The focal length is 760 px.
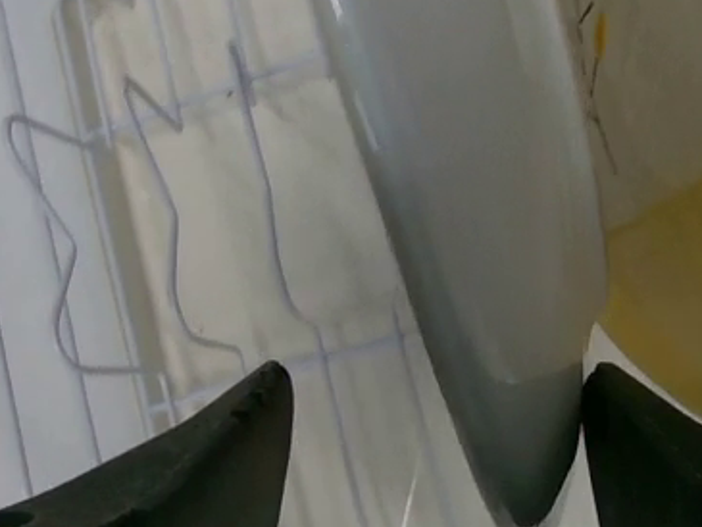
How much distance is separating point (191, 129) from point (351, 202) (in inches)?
2.97

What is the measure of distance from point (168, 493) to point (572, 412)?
7.1 centimetres

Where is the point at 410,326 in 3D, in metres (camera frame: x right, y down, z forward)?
(0.024, 0.025, 0.298)

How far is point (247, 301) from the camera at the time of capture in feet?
1.03

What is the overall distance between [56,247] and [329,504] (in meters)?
0.16

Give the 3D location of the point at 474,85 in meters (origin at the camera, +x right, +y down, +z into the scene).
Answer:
(0.017, -0.025, 0.105)

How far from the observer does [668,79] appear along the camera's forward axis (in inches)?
6.72

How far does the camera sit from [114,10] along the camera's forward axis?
0.33 meters

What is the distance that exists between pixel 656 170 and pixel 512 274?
0.10 metres

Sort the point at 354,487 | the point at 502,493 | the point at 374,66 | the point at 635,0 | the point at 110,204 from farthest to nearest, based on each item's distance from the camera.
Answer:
the point at 110,204, the point at 354,487, the point at 635,0, the point at 502,493, the point at 374,66

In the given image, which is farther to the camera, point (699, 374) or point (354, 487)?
point (354, 487)

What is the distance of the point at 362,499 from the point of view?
0.30m

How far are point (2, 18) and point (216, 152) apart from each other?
106mm

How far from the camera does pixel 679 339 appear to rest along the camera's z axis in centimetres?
19.3

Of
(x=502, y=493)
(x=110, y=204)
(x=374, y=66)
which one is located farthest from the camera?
(x=110, y=204)

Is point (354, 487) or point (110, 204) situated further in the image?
point (110, 204)

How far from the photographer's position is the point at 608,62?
0.20 meters

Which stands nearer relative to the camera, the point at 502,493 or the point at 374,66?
the point at 374,66

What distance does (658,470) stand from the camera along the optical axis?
3.73 inches

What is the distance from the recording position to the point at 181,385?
319 millimetres

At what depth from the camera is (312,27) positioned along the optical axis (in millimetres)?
319

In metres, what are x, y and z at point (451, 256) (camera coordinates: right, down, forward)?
(0.014, -0.001, 0.106)

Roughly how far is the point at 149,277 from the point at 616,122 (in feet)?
0.67
